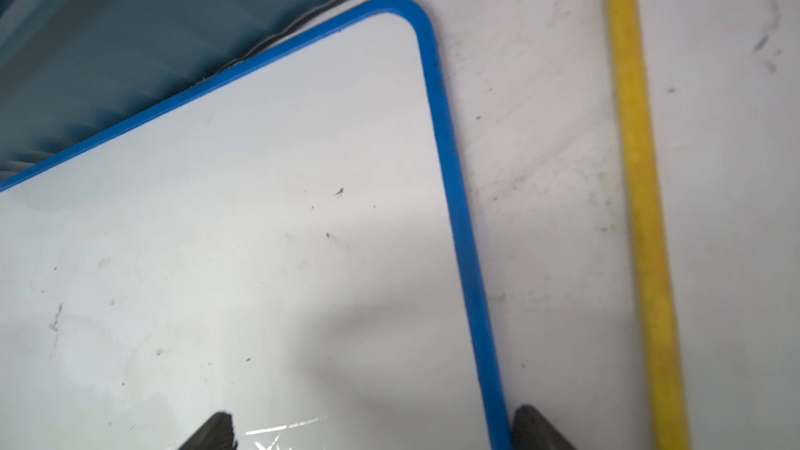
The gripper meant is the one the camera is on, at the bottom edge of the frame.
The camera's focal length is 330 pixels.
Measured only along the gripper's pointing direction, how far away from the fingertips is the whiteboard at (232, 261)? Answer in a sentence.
To be level with the whiteboard at (232, 261), the gripper must still advance 0.065 metres.
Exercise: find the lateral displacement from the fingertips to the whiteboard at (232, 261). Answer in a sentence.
The left-right offset of the whiteboard at (232, 261) with respect to the end effector is 0.061 metres left.
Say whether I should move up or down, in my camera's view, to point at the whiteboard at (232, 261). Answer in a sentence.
For pointing at the whiteboard at (232, 261), the required shift in the wrist image is up.
